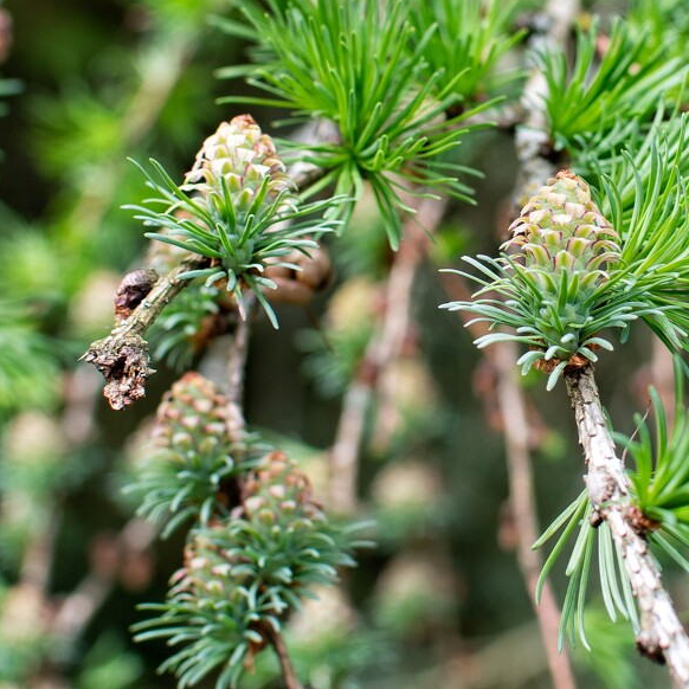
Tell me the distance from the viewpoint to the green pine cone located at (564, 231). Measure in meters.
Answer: about 0.198 m
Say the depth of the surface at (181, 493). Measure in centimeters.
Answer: about 23.1 cm
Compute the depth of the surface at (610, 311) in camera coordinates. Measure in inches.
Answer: about 7.8 in
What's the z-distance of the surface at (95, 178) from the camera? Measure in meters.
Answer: about 0.414 m
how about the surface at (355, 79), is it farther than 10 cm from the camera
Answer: yes
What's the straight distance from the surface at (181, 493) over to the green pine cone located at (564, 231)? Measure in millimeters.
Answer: about 77 mm
